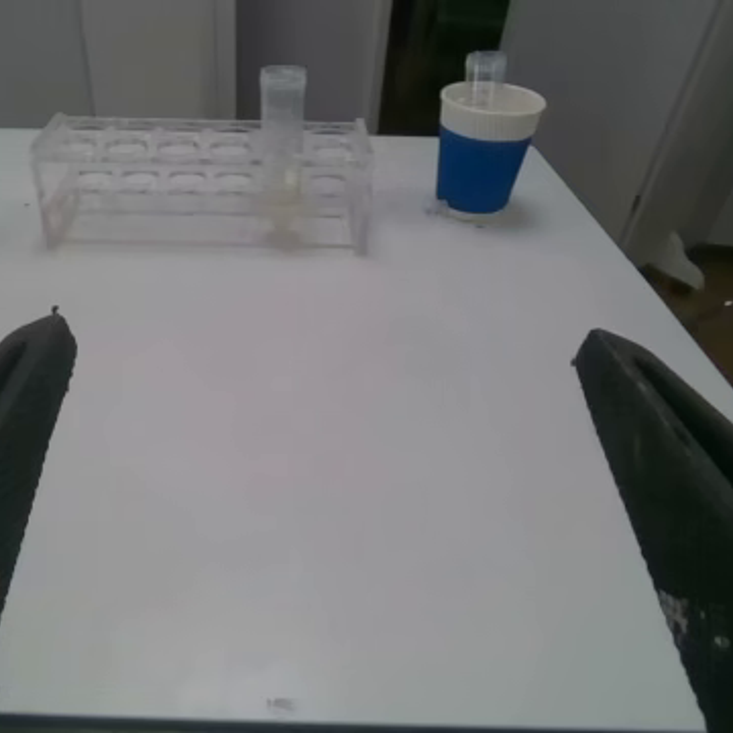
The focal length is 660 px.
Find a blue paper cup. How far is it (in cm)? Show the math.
Pixel: (485, 135)
Edge pixels: (486, 214), (494, 94)
Apparent span = √((494 − 486)² + (214 − 94)²) = 120 px
True span ≈ 9.2 cm
Depth = focal length × true span / apparent span = 660 × 9.2 / 120 = 50.6 cm
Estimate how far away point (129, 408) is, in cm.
35.9
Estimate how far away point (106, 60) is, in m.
1.281
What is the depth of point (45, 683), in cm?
24.5
